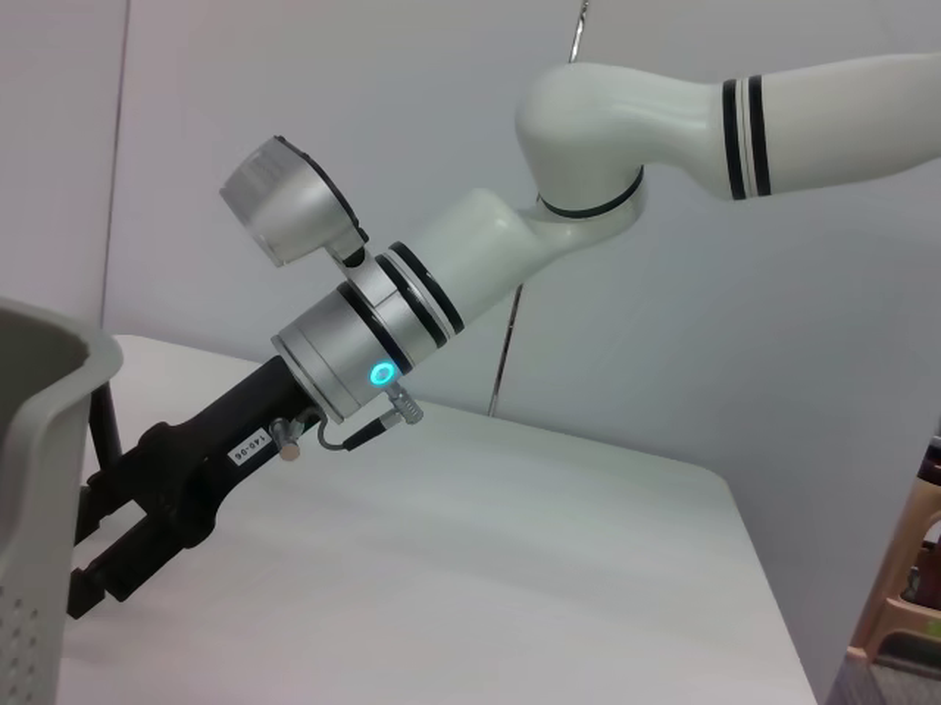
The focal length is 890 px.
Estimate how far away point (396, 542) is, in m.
0.573
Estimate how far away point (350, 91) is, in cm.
77.2
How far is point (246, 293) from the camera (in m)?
0.825
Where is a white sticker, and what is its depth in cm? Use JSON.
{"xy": [259, 439], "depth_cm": 42.9}
